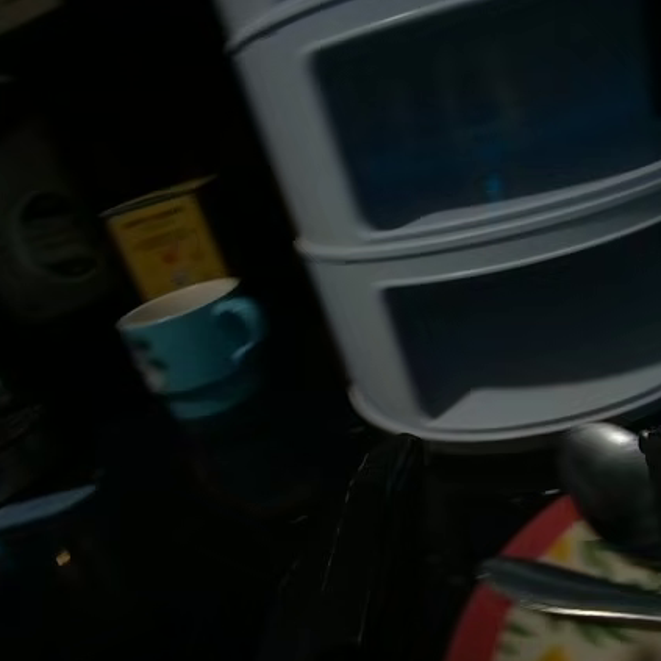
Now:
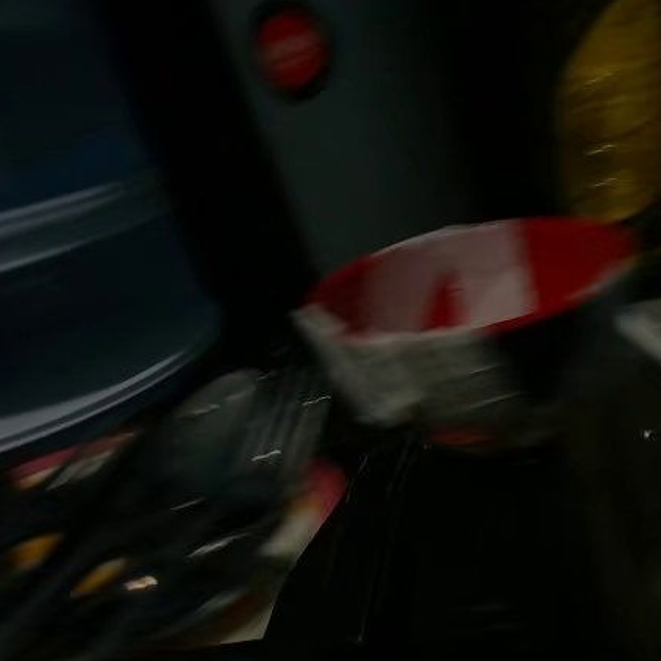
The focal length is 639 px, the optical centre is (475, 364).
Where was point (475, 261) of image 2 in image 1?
out of view
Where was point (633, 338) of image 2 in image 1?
out of view
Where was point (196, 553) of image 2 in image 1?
out of view
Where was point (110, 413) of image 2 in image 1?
out of view
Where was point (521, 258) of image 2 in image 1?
out of view
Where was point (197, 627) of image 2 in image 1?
out of view
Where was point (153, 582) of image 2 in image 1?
out of view
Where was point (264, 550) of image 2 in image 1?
out of view
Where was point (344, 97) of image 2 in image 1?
out of view
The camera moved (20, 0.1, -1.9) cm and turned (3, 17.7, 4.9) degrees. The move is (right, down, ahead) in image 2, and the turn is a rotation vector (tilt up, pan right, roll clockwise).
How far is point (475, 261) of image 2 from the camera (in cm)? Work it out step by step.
In image 1: out of view, so can't triangulate
Depth by eye ≈ 31.6 cm
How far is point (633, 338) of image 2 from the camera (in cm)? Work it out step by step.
In image 1: out of view, so can't triangulate
Depth by eye ≈ 39.0 cm
